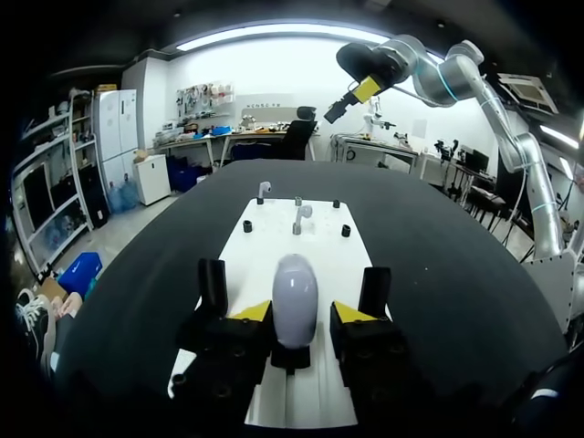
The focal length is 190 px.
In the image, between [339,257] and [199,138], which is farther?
[199,138]

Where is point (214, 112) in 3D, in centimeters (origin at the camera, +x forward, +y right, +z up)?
(248.5, -148.7, 192.5)

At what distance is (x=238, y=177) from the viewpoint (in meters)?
0.45

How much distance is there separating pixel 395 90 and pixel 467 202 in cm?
232.7

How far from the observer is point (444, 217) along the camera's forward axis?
0.34 metres

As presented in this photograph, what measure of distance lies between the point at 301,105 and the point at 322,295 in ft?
9.94

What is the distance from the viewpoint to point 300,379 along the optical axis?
0.306 ft

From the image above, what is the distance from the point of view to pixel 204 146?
8.485 ft

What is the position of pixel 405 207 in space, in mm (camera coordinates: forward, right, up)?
(351, 203, 45)

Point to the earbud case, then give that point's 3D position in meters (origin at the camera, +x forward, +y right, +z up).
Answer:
(295,297), at (0.087, -0.005, -0.032)

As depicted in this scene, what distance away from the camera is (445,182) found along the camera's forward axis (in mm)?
2951

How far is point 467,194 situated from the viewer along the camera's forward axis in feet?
8.27

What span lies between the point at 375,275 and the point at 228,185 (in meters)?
0.37

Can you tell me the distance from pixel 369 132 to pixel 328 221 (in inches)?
107.33

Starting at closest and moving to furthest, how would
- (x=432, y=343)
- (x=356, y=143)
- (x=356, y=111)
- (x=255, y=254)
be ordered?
1. (x=432, y=343)
2. (x=255, y=254)
3. (x=356, y=143)
4. (x=356, y=111)

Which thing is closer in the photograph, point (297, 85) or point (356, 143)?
point (356, 143)

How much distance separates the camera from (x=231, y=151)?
8.210ft

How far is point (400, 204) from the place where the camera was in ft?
1.19
